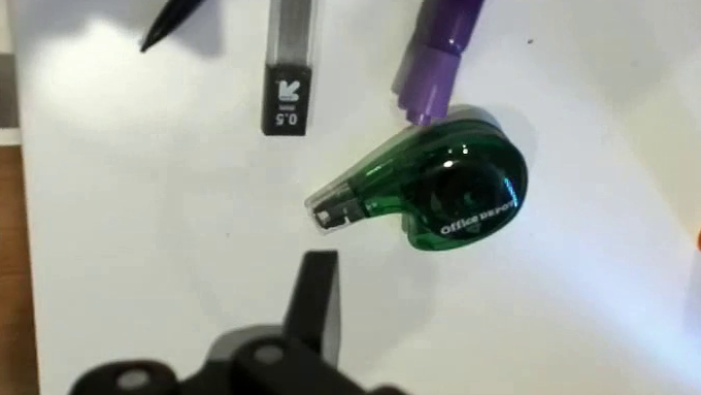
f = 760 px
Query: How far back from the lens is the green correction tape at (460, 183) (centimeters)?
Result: Approx. 29.4 centimeters.
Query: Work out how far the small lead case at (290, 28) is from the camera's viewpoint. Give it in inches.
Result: Approx. 10.0 inches.
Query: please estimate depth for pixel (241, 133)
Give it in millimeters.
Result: Approx. 269 millimeters.
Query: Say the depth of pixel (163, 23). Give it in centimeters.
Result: Approx. 23.7 centimeters.
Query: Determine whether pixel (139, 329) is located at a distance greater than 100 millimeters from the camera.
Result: Yep.
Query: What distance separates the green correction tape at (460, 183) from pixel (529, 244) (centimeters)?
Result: Approx. 7.3 centimeters.
